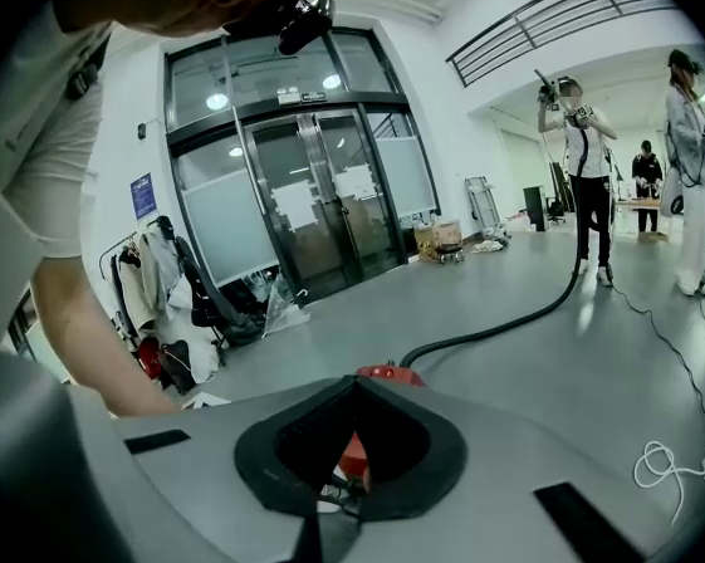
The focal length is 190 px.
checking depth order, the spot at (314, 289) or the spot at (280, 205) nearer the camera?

the spot at (280, 205)

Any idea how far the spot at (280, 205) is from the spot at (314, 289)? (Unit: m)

1.18 metres

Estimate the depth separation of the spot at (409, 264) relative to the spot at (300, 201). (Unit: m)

0.60 metres

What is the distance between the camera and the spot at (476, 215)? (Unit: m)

2.82 metres

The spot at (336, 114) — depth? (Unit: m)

2.16 metres

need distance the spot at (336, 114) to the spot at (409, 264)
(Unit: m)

2.46 metres

